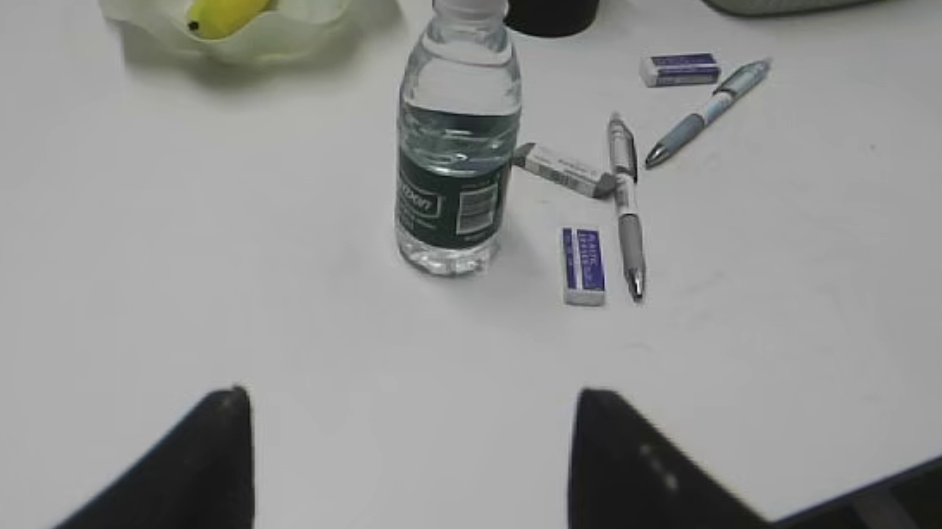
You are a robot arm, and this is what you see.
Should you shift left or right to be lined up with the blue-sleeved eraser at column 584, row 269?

right

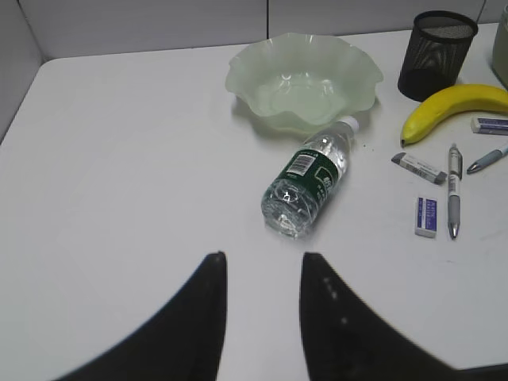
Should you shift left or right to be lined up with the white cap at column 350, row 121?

right

